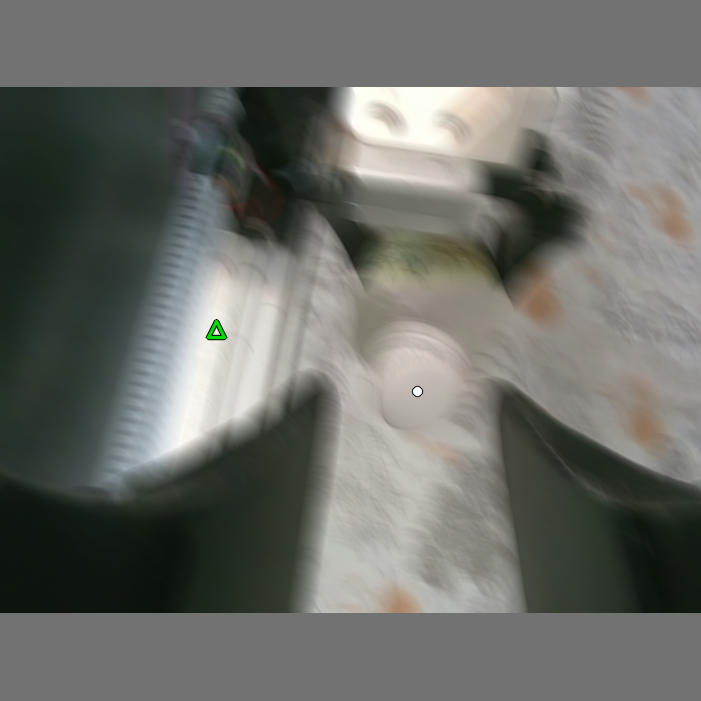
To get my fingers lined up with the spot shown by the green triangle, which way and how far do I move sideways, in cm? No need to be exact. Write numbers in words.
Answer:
Nineteen centimetres left.
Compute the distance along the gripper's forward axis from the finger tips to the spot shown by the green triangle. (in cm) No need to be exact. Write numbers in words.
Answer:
Twenty-four centimetres.
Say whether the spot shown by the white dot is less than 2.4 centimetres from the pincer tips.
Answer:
Yes.
